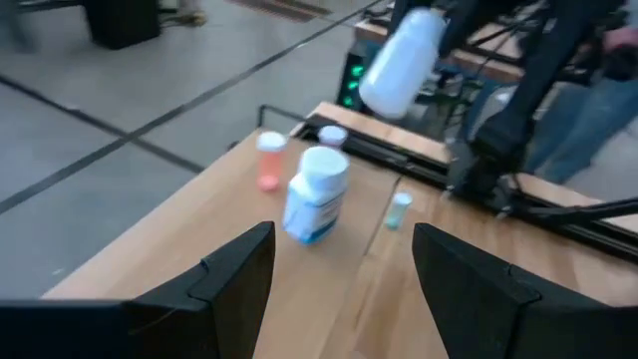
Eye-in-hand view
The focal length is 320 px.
Only counting the approach direction, the slim vial at (271, 141) is forward of the fingertip plane by 8.7 in.
To be level with the white bottle at (317, 184), the gripper must still advance 6.0 in.
For the fingers to line up with the white bottle at (317, 184), the hand should shift 0.5 in to the left.
The arm's lateral step to align the jaws with the slim vial at (271, 141) is 2.4 in to the left.
